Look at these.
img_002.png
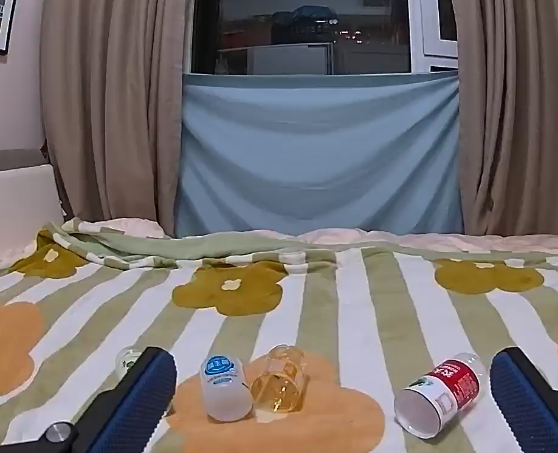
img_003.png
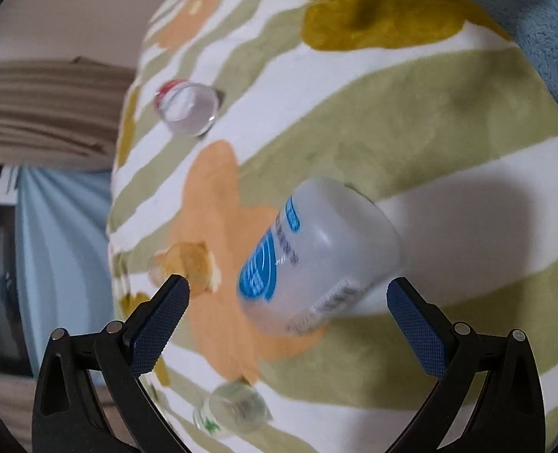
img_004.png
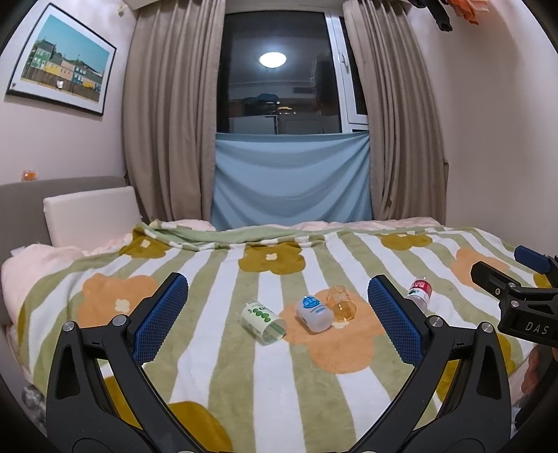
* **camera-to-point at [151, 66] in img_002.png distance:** 118.3cm
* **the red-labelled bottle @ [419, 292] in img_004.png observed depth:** 40.2cm
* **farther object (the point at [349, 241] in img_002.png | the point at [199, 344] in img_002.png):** the point at [349, 241] in img_002.png
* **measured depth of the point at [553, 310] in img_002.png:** 51.7cm
